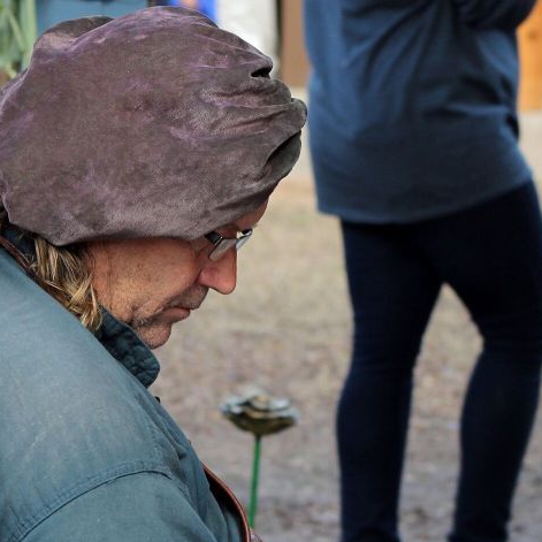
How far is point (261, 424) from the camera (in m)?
6.31
